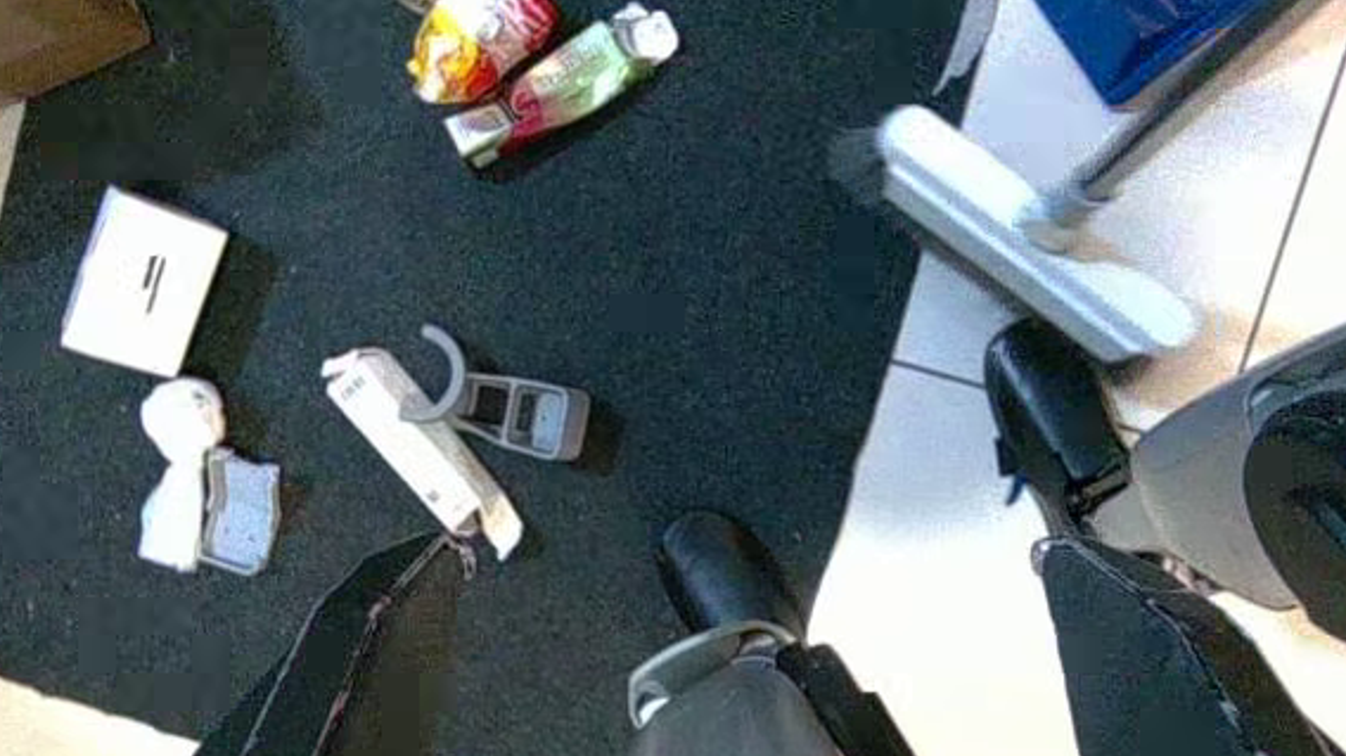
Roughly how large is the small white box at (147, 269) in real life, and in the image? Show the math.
True span ≈ 10.4 cm
Endpoints: (115, 364), (168, 210)
Span in pixels = √((168 − 115)² + (364 − 210)²) = 163 px
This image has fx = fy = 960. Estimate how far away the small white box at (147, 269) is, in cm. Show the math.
Depth = focal length × true span / span in pixels = 960 × 10.4 / 163 = 61.3 cm
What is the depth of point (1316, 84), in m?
0.619
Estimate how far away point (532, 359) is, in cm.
64.4
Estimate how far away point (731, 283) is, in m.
0.636
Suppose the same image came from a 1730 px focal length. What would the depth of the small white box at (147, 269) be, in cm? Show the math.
Depth = focal length × true span / span in pixels = 1730 × 10.4 / 163 = 110.4 cm
